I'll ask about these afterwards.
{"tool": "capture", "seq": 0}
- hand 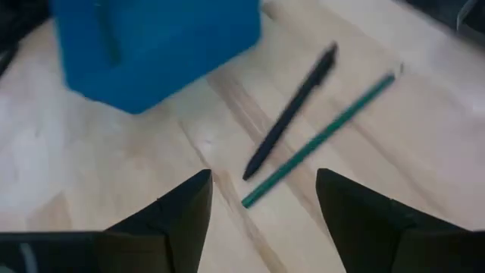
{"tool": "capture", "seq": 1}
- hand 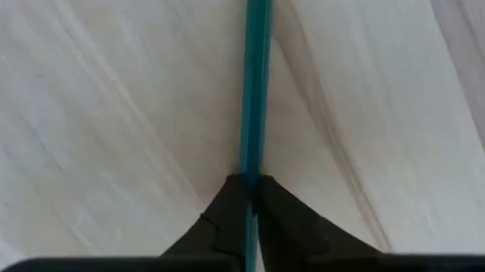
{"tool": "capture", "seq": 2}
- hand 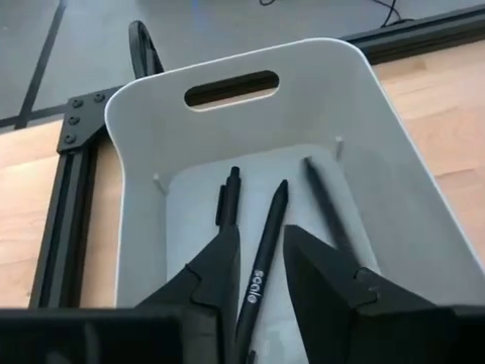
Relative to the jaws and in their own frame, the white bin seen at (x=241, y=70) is 0.006 m left, 0.053 m up and 0.100 m forward.
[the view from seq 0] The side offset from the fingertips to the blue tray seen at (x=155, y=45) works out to 0.080 m left.
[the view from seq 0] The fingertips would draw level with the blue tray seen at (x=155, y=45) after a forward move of 0.107 m.
